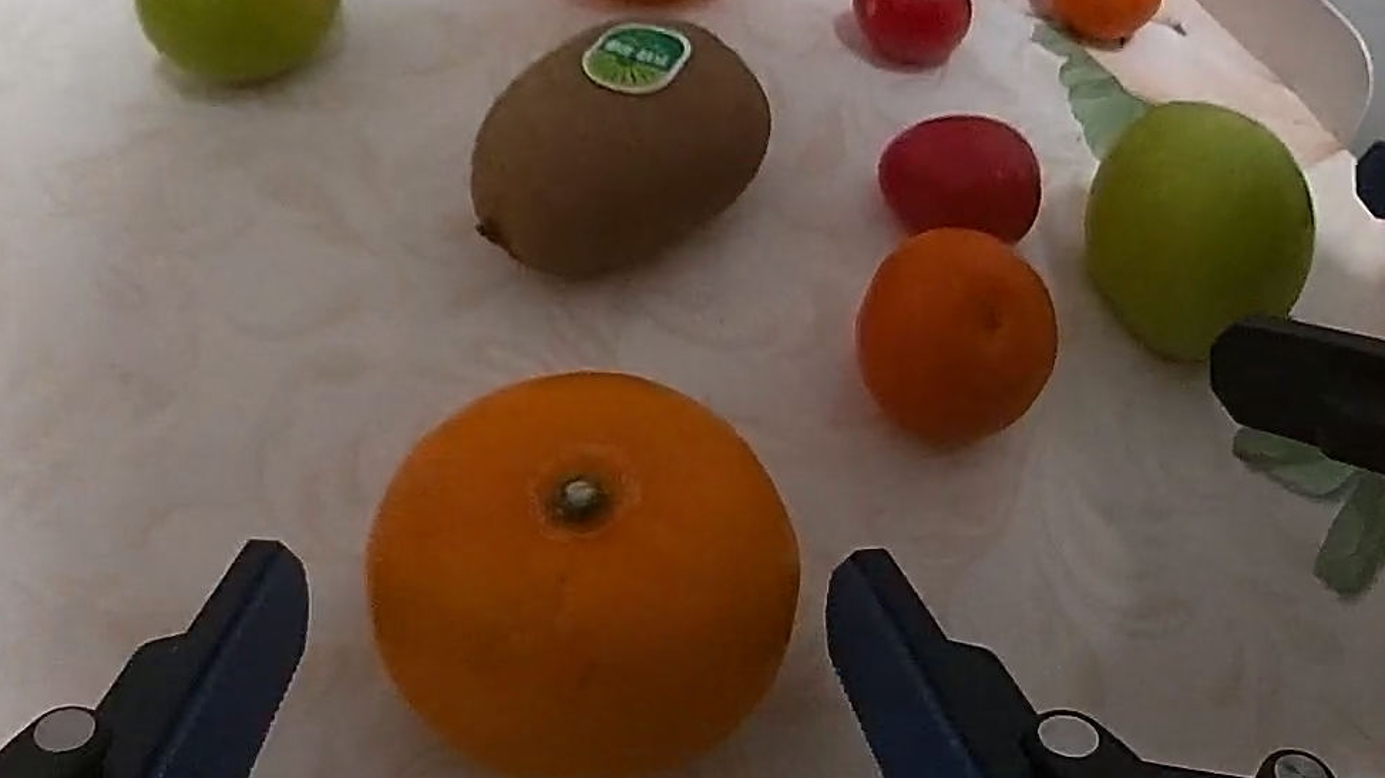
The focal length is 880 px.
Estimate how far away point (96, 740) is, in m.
0.067
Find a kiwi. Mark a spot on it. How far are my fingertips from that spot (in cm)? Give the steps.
Where the fingertips would meet: at (569, 559), depth ≈ 13.1 cm
Kiwi: at (635, 130), depth ≈ 15.3 cm
Forward = object depth - fingertip depth = 15.3 - 13.1 = 2.2 cm
Right of the fingertips ≈ 1.2 cm
Down from the fingertips ≈ -7.0 cm
Distance = √(forward² + right² + down²) = √(2.2² + 1.2² + (-7.0)²) = 7.4 cm
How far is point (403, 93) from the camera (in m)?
0.213
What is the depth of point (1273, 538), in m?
0.129
